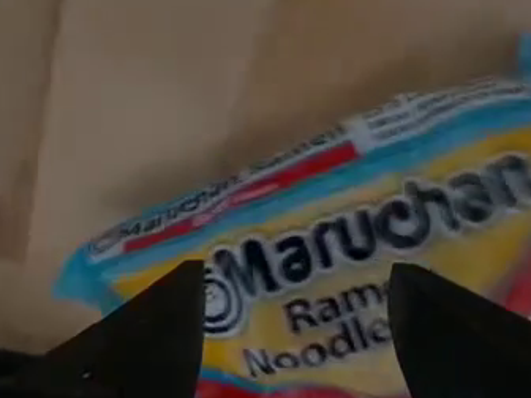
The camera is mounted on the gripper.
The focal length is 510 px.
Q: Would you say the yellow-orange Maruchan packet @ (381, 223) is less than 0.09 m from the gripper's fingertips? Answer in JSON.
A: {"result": true}
